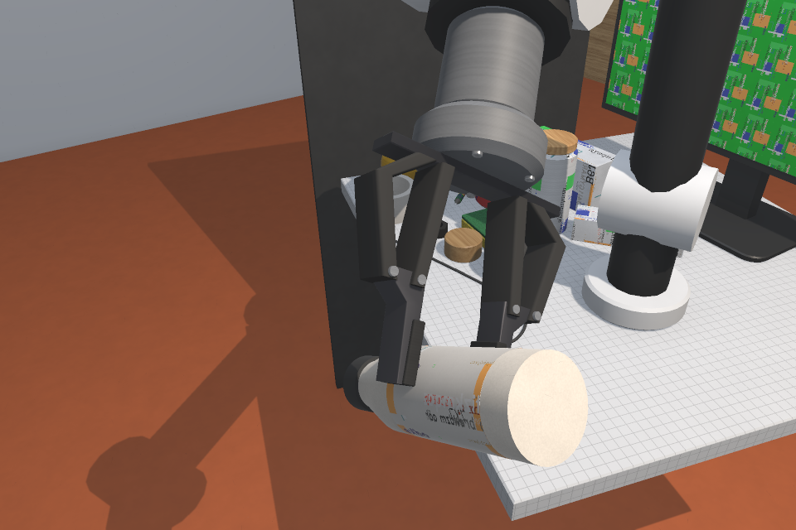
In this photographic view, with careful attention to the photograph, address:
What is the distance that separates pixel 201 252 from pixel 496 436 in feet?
7.863

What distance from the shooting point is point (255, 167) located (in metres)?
3.127

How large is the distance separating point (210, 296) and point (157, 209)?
782mm

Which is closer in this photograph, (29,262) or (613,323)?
(613,323)

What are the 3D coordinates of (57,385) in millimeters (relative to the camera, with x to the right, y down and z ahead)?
(-1038, 368, 1872)

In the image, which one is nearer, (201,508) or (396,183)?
(396,183)

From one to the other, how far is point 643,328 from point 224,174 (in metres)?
2.642

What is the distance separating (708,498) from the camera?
4.919 feet

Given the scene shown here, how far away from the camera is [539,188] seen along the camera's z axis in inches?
35.92

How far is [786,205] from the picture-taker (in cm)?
268.0

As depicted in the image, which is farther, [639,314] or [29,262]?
[29,262]

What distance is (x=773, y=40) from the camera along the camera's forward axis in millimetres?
843

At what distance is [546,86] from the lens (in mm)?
1496

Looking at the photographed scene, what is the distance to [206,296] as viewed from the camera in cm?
223.2

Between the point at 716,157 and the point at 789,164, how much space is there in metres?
2.493

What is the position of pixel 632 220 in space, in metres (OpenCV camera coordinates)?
(0.273, -0.052, 0.715)

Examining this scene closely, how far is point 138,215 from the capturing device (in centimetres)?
274.0
